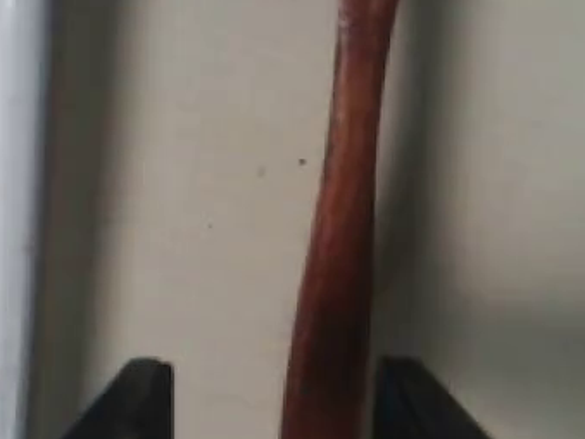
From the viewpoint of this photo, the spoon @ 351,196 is 14.0 cm away.
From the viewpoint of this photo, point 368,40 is 12.9 cm away.
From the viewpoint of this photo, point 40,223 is 15.9 cm away.
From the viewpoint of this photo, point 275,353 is 16.7 cm away.
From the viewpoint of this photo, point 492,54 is 13.8 cm away.
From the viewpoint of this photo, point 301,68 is 14.3 cm away.
